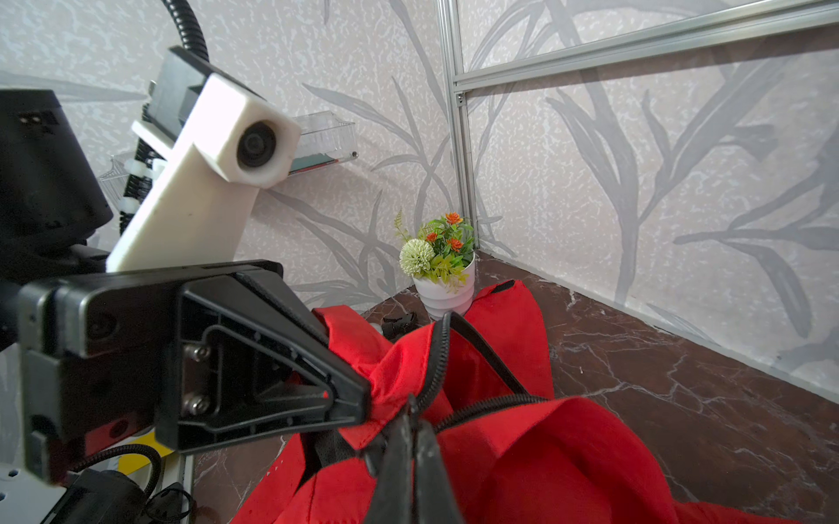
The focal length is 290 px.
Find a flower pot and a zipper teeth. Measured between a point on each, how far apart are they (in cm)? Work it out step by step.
Flower pot: at (441, 301), depth ≈ 55.3 cm
Zipper teeth: at (426, 395), depth ≈ 10.8 cm
Gap in the image plane ≈ 5.7 cm
Depth gap = 55.3 − 10.8 = 44.5 cm
Total distance = √(gap in the image plane² + depth gap²) = √(5.7² + 44.5²) = 44.9 cm
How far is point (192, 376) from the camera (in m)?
0.114
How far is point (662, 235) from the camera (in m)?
0.466
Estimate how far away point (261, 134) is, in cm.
11.8
